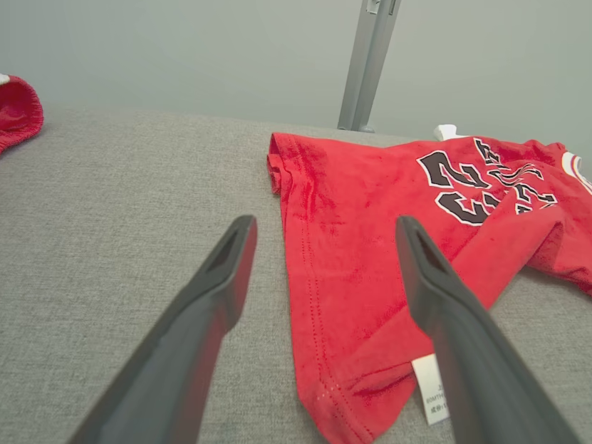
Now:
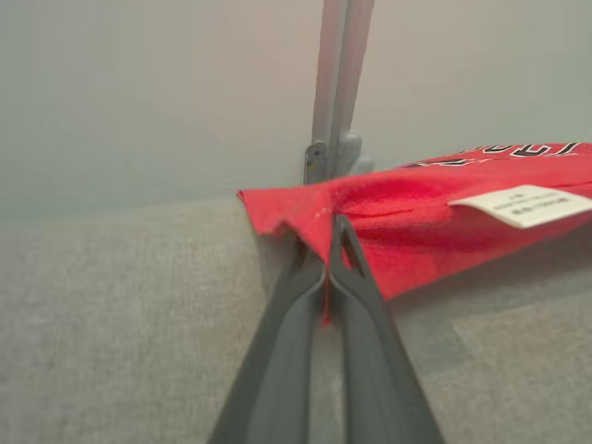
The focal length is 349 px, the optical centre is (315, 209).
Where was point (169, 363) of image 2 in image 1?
[238, 138]
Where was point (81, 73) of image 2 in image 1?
[210, 49]
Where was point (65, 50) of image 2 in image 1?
[205, 35]
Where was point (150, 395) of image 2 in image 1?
[230, 142]
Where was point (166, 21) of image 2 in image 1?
[262, 28]
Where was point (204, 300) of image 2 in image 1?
[254, 130]
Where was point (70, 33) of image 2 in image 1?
[210, 26]
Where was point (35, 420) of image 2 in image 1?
[193, 138]
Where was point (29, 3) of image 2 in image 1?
[195, 7]
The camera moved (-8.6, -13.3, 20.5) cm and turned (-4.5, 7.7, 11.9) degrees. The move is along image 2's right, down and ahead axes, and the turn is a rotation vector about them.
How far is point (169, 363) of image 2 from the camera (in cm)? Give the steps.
Same point in image 1: (238, 138)
Lens distortion: small
Without the rotation = (238, 138) rotated by (4.5, -7.7, -11.9) degrees = (168, 129)
Parallax in y = 129 - 363 = -234 px
Pixels from centre = 129 - 209 = -80 px
Depth = (focal length * move down - pixels from centre * move ahead) / parallax = (349 * (-13.3) - (-80) * 20.5) / (-234) = (-4641.7 - (-1640)) / (-234) = -3001.7 / (-234) = 12.8 cm
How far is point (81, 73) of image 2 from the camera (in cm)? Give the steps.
Same point in image 1: (210, 49)
Lens distortion: too large to triangulate
Estimated depth: about 32.4 cm
